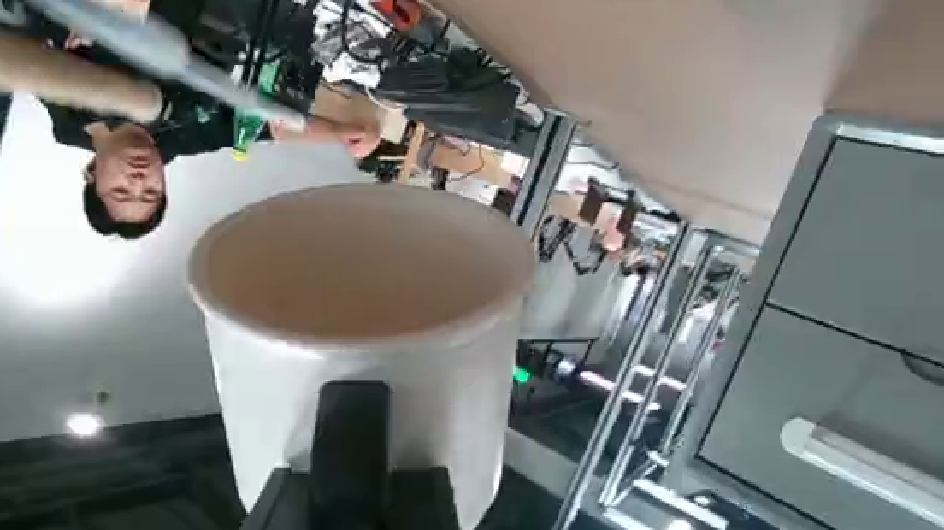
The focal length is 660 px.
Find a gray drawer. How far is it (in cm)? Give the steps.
Location: (862, 267)
Opposite edges: (854, 333), (914, 153)
Apparent size = √((914 - 854)² + (333 - 153)²) = 190 px
Actual size ≈ 14.4 cm
Depth = focal length × actual size / apparent size = 660 × 14.4 / 190 = 50.0 cm
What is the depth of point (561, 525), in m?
2.24
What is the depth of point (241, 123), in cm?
130.7
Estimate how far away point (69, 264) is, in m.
4.06
